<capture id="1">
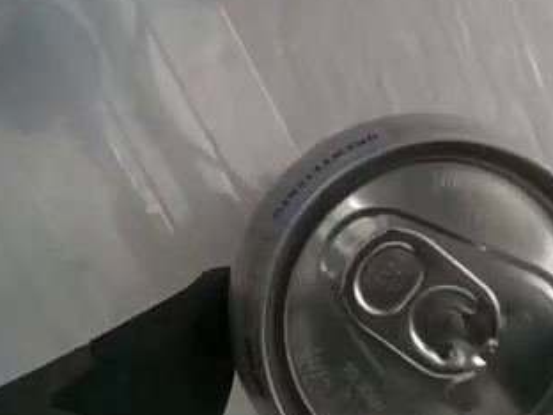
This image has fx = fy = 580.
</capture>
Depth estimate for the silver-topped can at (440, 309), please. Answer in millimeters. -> 84
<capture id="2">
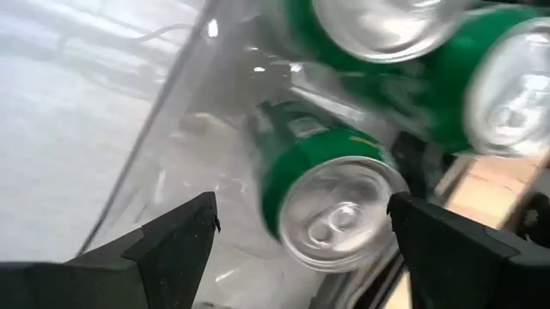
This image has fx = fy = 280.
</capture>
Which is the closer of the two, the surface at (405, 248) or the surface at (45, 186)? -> surface at (405, 248)
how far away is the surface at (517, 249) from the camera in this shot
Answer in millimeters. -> 62
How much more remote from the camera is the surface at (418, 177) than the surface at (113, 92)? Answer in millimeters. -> 64
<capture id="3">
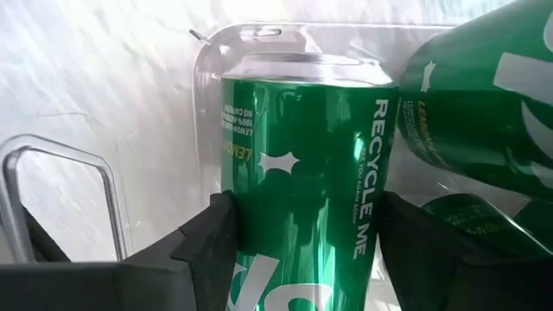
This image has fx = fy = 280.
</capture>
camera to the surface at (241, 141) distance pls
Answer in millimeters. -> 87
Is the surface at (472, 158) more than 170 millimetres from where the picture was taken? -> No.
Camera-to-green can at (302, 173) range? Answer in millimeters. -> 82
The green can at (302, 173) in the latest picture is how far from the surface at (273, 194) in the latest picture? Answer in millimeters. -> 11
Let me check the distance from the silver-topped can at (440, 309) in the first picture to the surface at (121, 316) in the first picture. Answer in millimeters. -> 139
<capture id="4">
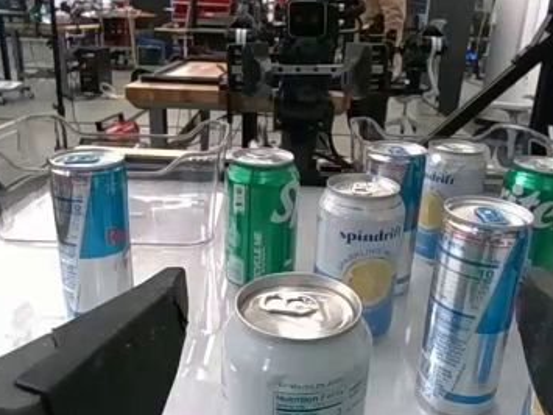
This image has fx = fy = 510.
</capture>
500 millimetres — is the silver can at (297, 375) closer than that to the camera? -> Yes.
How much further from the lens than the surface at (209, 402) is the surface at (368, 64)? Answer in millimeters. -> 222
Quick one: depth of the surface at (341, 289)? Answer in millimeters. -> 232
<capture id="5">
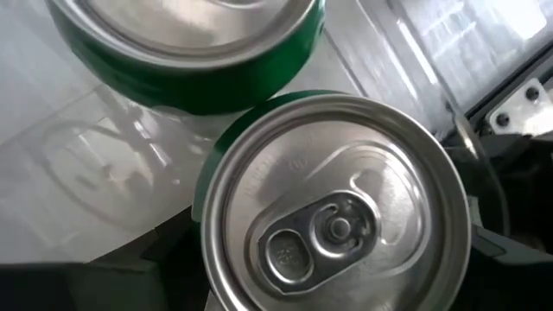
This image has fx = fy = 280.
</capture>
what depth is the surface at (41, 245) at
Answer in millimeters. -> 159
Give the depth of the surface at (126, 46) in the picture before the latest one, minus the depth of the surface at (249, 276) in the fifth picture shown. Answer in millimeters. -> 4648
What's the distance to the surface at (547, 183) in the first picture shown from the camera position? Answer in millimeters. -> 82
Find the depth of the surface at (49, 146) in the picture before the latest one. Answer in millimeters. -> 798
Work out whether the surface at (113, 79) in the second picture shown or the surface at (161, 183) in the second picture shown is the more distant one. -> surface at (161, 183) in the second picture shown
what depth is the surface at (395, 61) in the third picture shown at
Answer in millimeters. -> 130
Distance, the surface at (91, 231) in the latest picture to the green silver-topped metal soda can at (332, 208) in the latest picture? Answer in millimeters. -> 162
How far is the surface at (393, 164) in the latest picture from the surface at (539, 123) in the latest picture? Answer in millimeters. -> 210
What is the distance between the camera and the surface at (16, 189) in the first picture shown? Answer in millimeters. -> 200
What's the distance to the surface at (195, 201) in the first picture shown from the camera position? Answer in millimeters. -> 198
